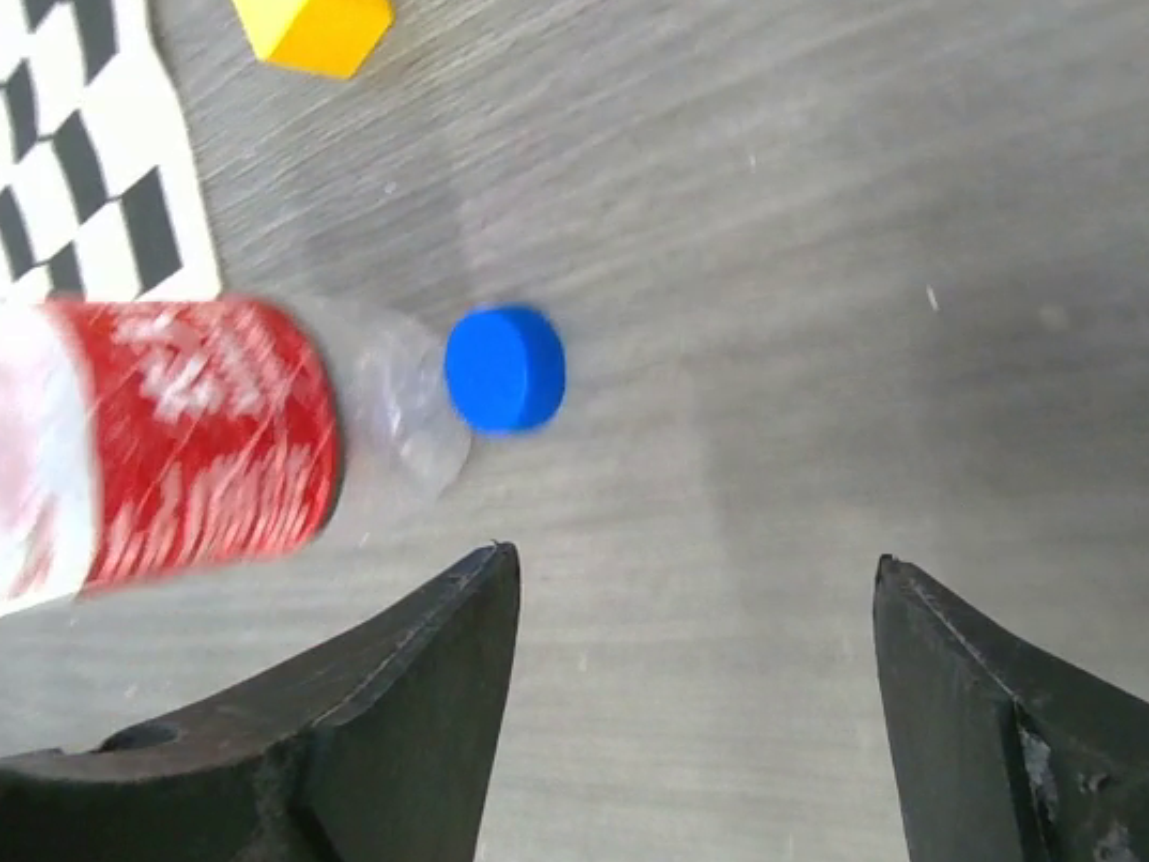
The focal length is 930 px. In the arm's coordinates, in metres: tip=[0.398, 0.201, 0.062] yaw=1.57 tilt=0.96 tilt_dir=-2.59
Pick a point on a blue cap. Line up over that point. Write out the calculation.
Blue cap: pixel (506, 368)
Spot straight below the gripper: (824, 541)
Error right in the image ≈ -0.074 m
Error up in the image ≈ 0.033 m
Image right, in the arm's axes = (cos(yaw), sin(yaw)) = (cos(1.57), sin(1.57)) = (0.001, 1.000)
Image up, in the arm's axes = (-sin(yaw), cos(yaw)) = (-1.000, 0.001)
Move = error right × image right + error up × image up = -0.074 × (0.001, 1.000) + 0.033 × (-1.000, 0.001) = (-0.033, -0.074) m
Goal = tip + move = (0.398, 0.201) + (-0.033, -0.074) = (0.365, 0.127) m
Distance to move = √((-0.033)² + (-0.074)²) = 0.081 m
Lined up before the move (within 0.02 m)? 0.081 ≥ 0.02, so no
